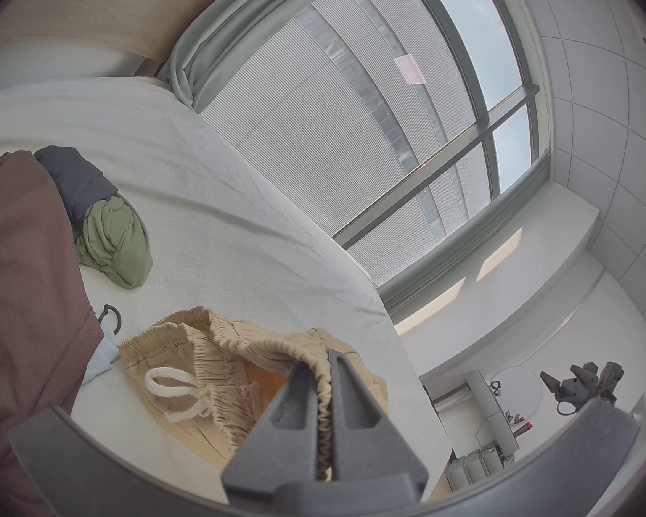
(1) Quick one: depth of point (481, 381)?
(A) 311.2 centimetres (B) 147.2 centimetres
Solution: (B) 147.2 centimetres
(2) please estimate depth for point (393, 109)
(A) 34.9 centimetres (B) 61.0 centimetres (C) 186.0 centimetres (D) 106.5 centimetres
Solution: (D) 106.5 centimetres
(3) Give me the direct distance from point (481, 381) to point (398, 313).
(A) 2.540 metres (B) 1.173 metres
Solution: (B) 1.173 metres
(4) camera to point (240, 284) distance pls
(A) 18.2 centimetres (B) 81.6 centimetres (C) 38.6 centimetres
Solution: (C) 38.6 centimetres
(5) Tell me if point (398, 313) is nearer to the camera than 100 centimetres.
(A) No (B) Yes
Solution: (A) No
